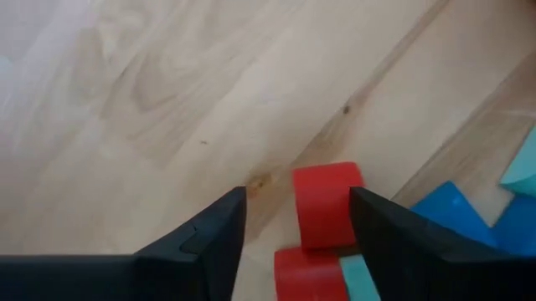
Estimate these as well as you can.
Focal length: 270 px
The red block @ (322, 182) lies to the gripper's right.
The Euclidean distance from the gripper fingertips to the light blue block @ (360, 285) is 50 millimeters.
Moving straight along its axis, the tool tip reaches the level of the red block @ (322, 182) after 10 millimeters.
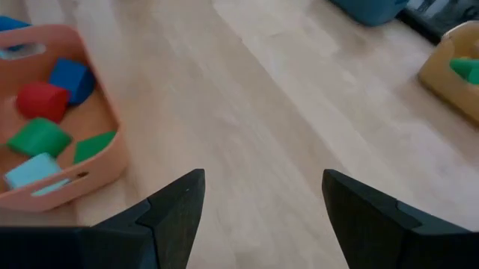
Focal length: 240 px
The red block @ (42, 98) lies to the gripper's left.
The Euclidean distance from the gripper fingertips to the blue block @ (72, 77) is 225 millimeters.
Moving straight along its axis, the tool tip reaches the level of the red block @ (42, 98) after 112 millimeters.
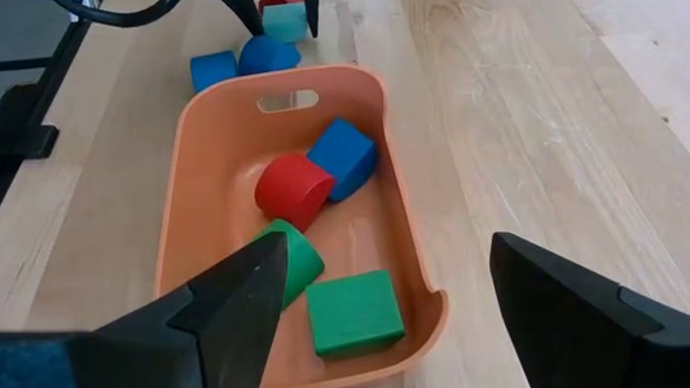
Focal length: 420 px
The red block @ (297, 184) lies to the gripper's left.
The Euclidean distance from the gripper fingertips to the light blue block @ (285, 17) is 267 millimeters.
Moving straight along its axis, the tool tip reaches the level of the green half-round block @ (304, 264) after 76 millimeters.
